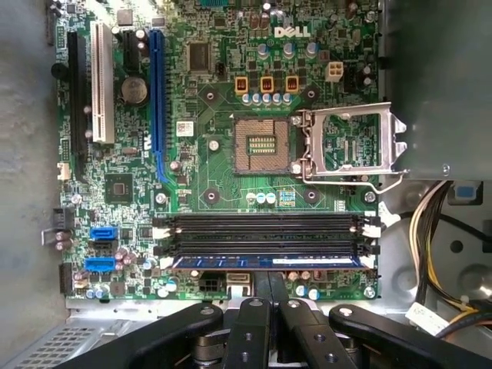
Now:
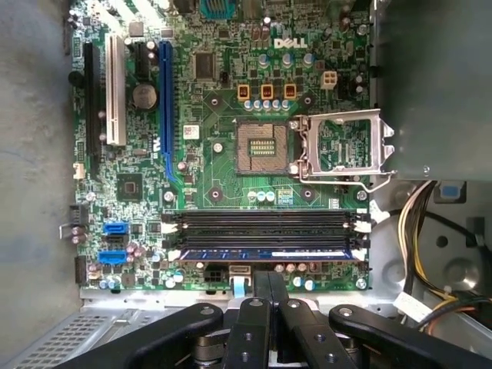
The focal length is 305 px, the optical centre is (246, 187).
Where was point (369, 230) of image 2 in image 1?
[378, 234]
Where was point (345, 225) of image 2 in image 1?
[352, 229]
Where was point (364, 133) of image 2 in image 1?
[373, 129]
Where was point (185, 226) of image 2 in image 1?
[179, 230]
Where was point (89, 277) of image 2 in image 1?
[75, 286]
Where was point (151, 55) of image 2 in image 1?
[141, 45]
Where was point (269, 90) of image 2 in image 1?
[269, 83]
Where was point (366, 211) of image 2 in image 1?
[374, 213]
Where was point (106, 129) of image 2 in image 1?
[92, 125]
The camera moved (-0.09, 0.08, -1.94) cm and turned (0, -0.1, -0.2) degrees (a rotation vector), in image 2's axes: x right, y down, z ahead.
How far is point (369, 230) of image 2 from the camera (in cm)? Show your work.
Same point in image 1: (378, 234)
Lens distortion: small
With the camera's turn undone = (378, 234) rotated by (0, 0.1, 0.2) degrees = (378, 234)
Shift in x = 378 - 369 = 9 px, too small to triangulate
Estimated depth ≈ 22.9 cm
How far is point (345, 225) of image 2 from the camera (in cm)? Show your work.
Same point in image 1: (352, 229)
Lens distortion: small
With the camera's turn undone = (352, 229) rotated by (0, 0.1, 0.2) degrees = (352, 229)
Shift in x = 352 - 345 = 7 px, too small to triangulate
Estimated depth ≈ 24.1 cm
